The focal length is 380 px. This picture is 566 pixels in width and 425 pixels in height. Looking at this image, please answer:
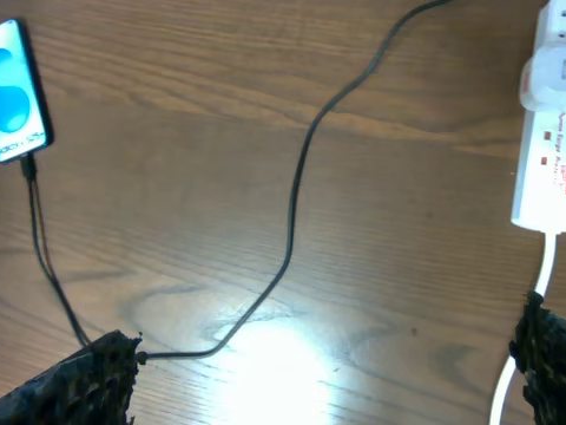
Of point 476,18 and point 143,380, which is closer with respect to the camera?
point 476,18

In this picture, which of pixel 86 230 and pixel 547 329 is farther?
pixel 86 230

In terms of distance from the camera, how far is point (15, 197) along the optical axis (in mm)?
461

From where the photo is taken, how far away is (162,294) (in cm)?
41.5

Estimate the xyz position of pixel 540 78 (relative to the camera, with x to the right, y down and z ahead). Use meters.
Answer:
(0.206, -0.107, 0.290)

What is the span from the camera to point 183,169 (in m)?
0.41

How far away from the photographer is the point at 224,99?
15.98 inches

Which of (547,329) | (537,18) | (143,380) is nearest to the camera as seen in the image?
(547,329)

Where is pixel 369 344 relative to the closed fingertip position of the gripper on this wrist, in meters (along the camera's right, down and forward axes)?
(0.077, 0.092, 0.269)

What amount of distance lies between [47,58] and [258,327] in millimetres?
390

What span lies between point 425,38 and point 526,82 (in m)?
0.11

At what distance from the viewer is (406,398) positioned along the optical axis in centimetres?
35.5

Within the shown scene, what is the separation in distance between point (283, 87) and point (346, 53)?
71 mm

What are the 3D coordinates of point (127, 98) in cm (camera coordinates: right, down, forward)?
(-17.0, -12.5, 43.2)

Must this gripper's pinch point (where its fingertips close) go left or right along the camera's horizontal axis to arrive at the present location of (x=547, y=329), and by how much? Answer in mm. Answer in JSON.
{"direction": "right", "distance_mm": 49}

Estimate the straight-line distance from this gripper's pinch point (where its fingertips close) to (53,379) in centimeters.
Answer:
5.3

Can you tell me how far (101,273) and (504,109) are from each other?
44.5 centimetres

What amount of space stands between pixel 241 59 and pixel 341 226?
0.20m

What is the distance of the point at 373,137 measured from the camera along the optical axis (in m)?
0.37

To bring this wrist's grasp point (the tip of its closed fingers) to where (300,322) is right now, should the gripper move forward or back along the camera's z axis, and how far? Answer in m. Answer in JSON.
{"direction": "forward", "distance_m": 0.286}

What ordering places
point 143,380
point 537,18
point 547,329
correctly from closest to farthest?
point 547,329 < point 537,18 < point 143,380

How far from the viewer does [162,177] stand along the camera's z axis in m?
0.42

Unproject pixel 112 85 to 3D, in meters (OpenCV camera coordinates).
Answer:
(-0.189, -0.141, 0.437)

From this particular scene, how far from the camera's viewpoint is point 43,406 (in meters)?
0.07

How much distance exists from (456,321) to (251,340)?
7.89 inches

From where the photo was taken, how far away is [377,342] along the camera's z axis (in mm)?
362

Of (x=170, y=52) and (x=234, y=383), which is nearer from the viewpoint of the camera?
(x=234, y=383)
